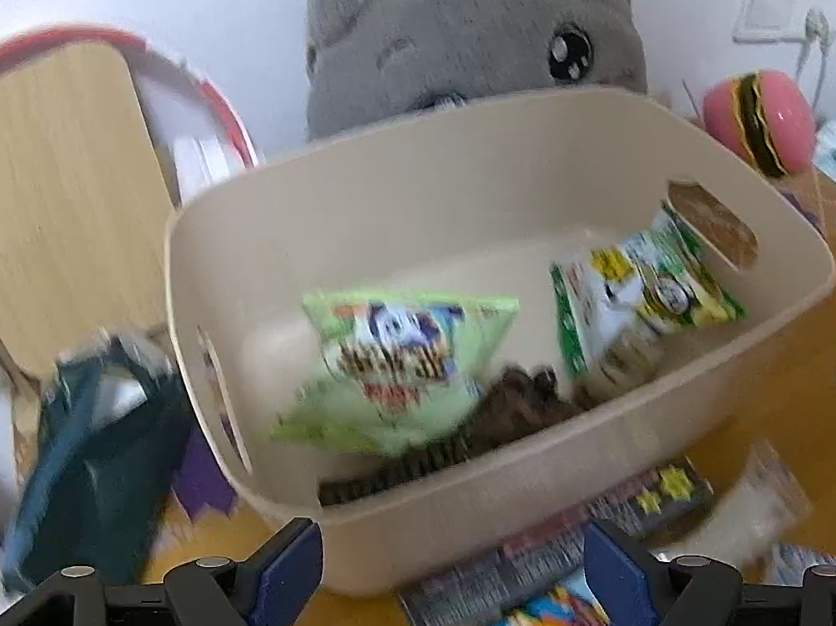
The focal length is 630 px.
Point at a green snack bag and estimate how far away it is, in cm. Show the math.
Position in the image: (403, 366)
Endpoints: (390, 455), (400, 291)
Size in the image = √((400 − 390)² + (455 − 291)²) = 164 px
Physical size ≈ 7.4 cm
Distance from the camera = focal length × physical size / size in the image = 630 × 7.4 / 164 = 28.4 cm
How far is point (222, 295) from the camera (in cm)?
28.9
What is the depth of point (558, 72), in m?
0.336
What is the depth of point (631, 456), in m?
0.246
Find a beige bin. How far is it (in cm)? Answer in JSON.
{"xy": [454, 201], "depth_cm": 33.8}
